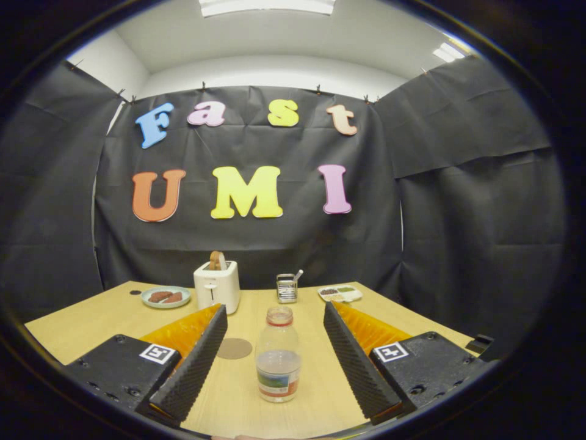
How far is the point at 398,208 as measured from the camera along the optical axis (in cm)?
108.1

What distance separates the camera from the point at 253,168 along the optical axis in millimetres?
981

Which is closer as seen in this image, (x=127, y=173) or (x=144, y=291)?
(x=144, y=291)

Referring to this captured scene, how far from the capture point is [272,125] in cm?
103.5

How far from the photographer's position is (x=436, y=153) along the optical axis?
2.652 ft

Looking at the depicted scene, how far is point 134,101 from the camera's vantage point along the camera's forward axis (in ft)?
2.898

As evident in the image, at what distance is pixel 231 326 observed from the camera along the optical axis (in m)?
0.460

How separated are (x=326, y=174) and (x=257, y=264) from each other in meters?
0.638

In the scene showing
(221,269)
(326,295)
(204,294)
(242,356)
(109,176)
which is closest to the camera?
(242,356)

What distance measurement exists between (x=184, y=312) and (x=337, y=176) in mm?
998

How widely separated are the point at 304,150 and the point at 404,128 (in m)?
0.673

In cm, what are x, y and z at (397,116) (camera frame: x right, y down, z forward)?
(70.2, -77.6, 101.0)

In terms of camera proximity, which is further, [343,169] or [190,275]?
[343,169]

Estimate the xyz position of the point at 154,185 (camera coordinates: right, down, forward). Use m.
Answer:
(-0.736, -0.224, 0.879)

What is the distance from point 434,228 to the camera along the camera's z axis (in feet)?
2.869

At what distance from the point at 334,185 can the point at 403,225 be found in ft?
1.637

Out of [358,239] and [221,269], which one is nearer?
[221,269]

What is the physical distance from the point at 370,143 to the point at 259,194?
0.795 metres

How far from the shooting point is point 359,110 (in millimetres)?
1156

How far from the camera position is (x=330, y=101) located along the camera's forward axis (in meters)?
1.134

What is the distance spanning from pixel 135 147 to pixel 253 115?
0.776 m

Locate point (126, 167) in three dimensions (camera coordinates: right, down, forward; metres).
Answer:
(-0.983, -0.378, 0.849)

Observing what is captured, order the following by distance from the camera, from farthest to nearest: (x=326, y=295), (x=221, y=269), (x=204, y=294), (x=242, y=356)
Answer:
(x=326, y=295) → (x=221, y=269) → (x=204, y=294) → (x=242, y=356)
